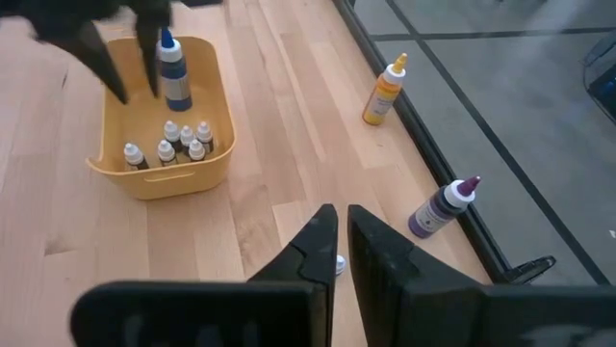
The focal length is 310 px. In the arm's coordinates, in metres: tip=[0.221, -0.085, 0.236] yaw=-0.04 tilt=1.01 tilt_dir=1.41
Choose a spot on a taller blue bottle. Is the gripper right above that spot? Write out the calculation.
Taller blue bottle: at (174, 72)
Where the gripper would land: (271, 340)
Gap right in the picture: about -0.145 m
Gap up in the picture: about 0.277 m
Picture right, in the arm's axes = (cos(yaw), sin(yaw)) = (cos(-0.04), sin(-0.04)) = (0.999, -0.040)
Picture up, in the arm's axes = (-sin(yaw), cos(yaw)) = (0.040, 0.999)
Move = gap right * picture right + gap up * picture up = -0.145 * (0.999, -0.040) + 0.277 * (0.040, 0.999) = (-0.134, 0.283) m
New position = tip + move = (0.221, -0.085) + (-0.134, 0.283) = (0.087, 0.198) m
Length of the move = sqrt((-0.134)^2 + 0.283^2) = 0.313 m
Lined up (within 0.02 m)? 0.313 >= 0.02, so no
